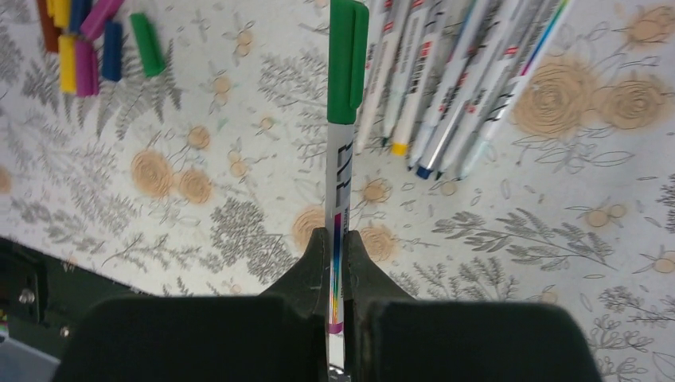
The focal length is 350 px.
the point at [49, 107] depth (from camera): 29 centimetres
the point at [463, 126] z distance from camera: 20 centimetres
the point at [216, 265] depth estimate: 28 centimetres
